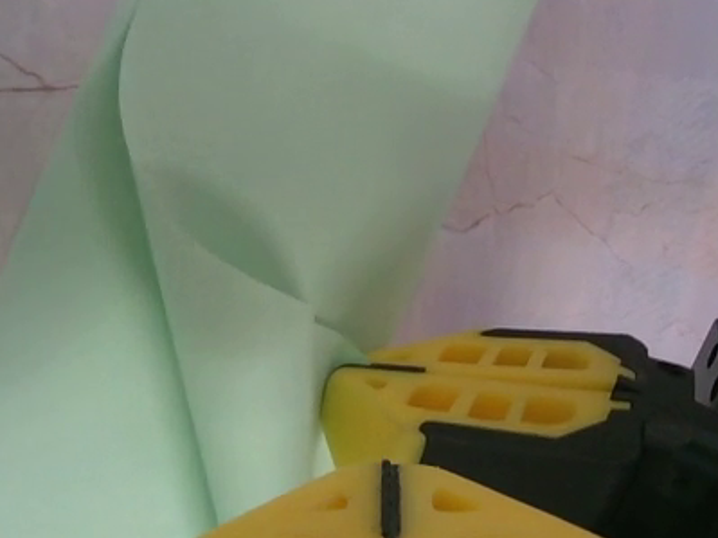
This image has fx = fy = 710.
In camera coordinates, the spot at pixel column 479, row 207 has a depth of 198 mm.
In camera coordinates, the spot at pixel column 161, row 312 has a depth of 126 mm.
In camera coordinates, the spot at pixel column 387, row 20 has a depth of 148 mm.
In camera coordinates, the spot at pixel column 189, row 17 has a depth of 113 mm.
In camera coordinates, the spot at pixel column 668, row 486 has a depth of 120 mm.
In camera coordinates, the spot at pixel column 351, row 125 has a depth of 149 mm.
